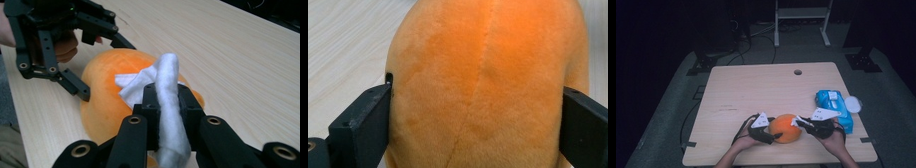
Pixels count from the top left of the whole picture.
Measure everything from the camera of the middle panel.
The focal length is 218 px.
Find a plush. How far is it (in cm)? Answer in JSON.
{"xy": [488, 63], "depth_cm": 6.8}
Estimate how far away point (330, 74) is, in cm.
20.6
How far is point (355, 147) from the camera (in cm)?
6.3
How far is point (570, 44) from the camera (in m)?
0.080
